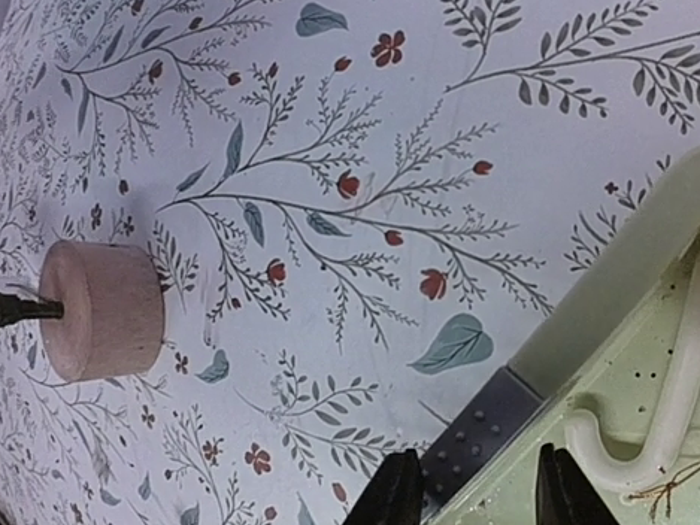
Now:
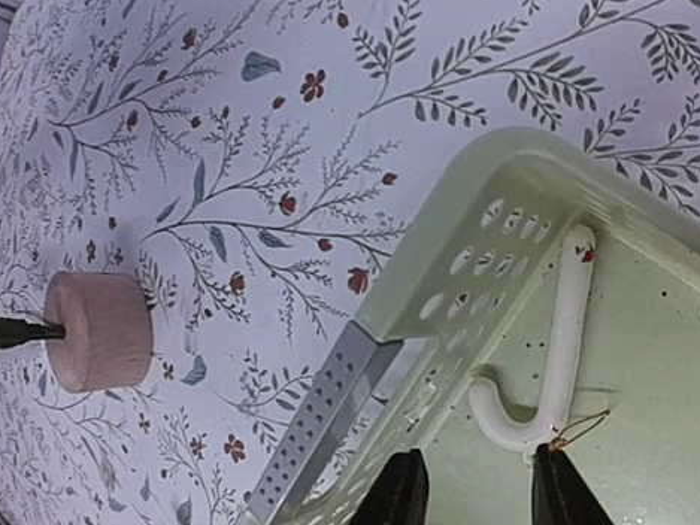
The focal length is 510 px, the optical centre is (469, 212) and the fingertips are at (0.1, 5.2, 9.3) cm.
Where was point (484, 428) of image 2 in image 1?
[581, 466]
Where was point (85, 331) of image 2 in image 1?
[88, 314]
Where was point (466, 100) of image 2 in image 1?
[582, 86]
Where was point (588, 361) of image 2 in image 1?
out of view
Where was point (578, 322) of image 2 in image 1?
out of view
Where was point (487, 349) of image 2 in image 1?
[590, 377]
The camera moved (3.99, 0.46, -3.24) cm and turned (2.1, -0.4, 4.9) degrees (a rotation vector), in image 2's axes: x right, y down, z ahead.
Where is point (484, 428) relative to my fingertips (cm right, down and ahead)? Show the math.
Same point in image 1: (581, 466)
Lens distortion: too large to triangulate
Depth ≈ 18.5 cm
Right of the camera ≈ 0.6 cm
Down from the camera ≈ 8.4 cm
From the fingertips = (right, down, depth) - fingertips = (0.6, 8.4, 18.5) - (0.1, 5.2, 9.3) = (0.5, 3.2, 9.2) cm
Would the fingertips close on that exact spot? no
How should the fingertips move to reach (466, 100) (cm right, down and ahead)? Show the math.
Same point in image 1: (582, 86)
Lens distortion: small
Without the rotation = (582, 86) rotated by (-2.1, 0.4, -4.9) degrees = (574, 96)
Parallax in x = 574 - 466 = 108 px
Pixels from centre = 574 - 469 = 105 px
Depth = (focal length × move right - pixels from centre × move ahead) / parallax = (510 × 3.99 - 105 × (-3.24)) / 108 = (2034.9 - (-340.2)) / 108 = 2375.1 / 108 = 22.0 cm
Right of the camera = (x - centre x) × depth / focal length = (466 - 469) × 22.0 / 510 = -0.1 cm
Down from the camera = (y - centre y) × depth / focal length = (100 - 212) × 22.0 / 510 = -4.8 cm
From the fingertips = (right, down, depth) - fingertips = (-0.1, -4.8, 22.0) - (0.1, 5.2, 9.3) = (-0.2, -10.0, 12.7) cm
Would the fingertips close on that exact spot? no
